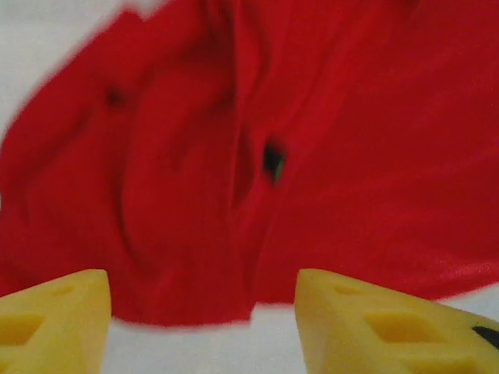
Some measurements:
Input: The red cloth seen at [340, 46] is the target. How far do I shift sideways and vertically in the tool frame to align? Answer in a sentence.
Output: In the end effector's frame, pointing the fingers straight at the red cloth seen at [340, 46] calls for a shift of 7.1 cm right and 3.0 cm up.
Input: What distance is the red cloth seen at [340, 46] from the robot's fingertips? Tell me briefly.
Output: About 15.0 cm from the red cloth seen at [340, 46].
